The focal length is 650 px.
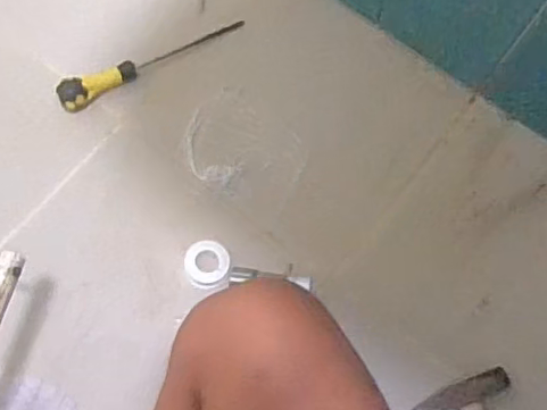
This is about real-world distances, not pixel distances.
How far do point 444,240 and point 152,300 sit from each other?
1.118 ft

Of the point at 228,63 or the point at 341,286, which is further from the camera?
the point at 228,63

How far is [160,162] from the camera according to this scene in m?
0.747

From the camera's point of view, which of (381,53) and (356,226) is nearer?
(356,226)

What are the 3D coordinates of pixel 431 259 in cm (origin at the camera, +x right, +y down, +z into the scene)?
(17.9, 6.4, 75.8)

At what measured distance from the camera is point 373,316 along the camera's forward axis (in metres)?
0.716

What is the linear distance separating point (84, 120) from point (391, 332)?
0.426m

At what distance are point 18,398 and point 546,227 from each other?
0.610 meters

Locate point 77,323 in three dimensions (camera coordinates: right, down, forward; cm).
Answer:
(-20.9, 12.6, 66.7)

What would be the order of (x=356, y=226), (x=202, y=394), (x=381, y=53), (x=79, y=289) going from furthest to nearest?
(x=381, y=53) → (x=356, y=226) → (x=79, y=289) → (x=202, y=394)

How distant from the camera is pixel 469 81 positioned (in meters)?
0.835

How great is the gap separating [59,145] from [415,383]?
0.478m

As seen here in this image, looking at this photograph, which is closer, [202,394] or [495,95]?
[202,394]

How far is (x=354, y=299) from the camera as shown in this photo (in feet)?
2.359

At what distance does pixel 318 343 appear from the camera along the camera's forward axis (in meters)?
0.526

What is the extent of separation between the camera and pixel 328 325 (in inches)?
21.54

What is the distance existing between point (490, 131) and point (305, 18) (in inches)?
10.51

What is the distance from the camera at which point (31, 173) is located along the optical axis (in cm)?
72.5

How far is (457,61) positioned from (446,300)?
294 millimetres

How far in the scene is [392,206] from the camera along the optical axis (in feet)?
2.549

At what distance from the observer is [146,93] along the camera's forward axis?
0.780 m

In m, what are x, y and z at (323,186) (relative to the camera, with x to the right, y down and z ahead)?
(0.057, -0.020, 0.768)

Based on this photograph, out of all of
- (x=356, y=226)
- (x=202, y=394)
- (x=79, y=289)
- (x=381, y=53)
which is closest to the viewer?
(x=202, y=394)
